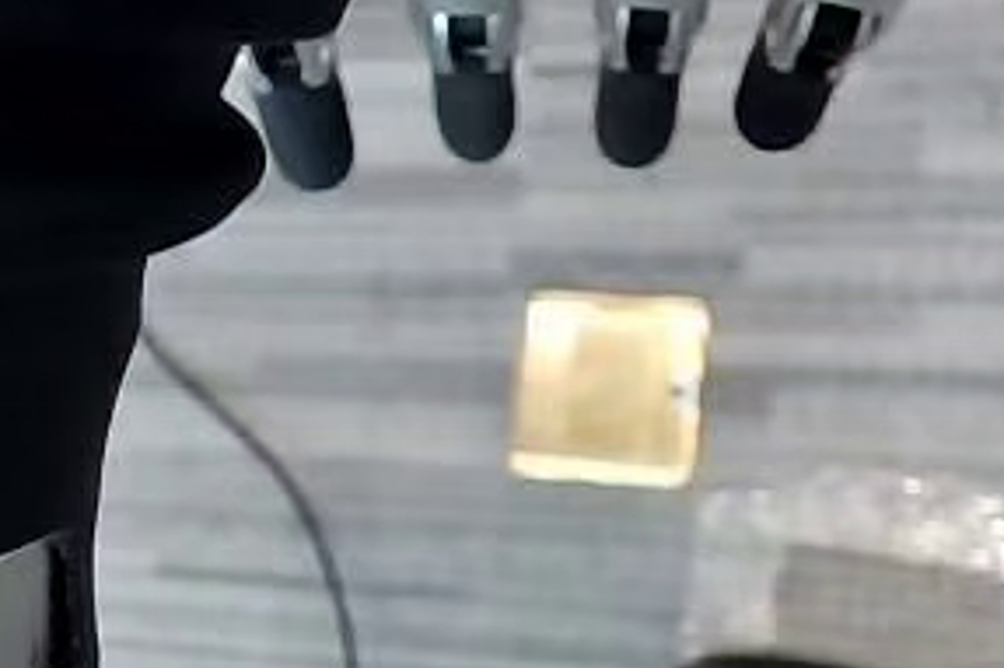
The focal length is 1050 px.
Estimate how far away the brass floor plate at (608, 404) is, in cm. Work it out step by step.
True size ≈ 11.4 cm
Opposite edges: (603, 484), (616, 295)
Size in pixels = √((616 - 603)² + (484 - 295)²) = 189 px
Depth = focal length × true size / size in pixels = 1050 × 11.4 / 189 = 63.3 cm
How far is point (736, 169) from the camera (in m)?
0.627
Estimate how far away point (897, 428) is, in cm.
56.8
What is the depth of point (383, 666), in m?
0.610
